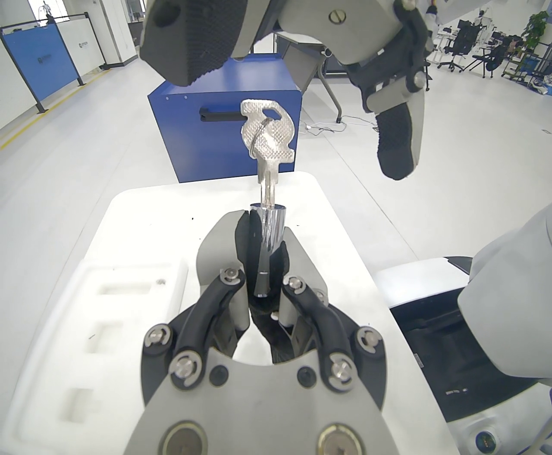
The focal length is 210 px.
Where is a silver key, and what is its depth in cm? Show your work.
Location: (267, 138)
Edges: (267, 100), (269, 207)
Span in pixels = √((269 − 267)² + (207 − 100)²) = 107 px
True span ≈ 5.8 cm
Distance from the camera = focal length × true span / span in pixels = 210 × 5.8 / 107 = 11.4 cm
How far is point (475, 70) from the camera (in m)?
4.254
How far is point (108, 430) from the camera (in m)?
0.227
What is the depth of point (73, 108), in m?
2.851
